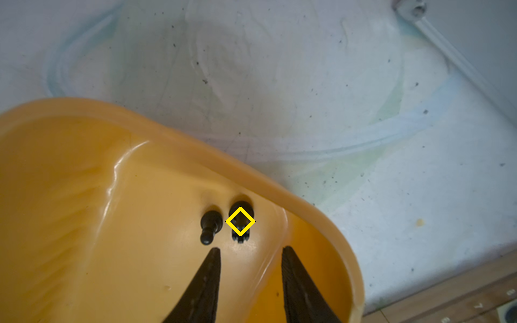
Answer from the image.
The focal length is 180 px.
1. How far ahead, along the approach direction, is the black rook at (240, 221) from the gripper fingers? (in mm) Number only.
21
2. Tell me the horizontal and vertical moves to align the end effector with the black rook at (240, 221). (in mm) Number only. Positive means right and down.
(-6, -4)
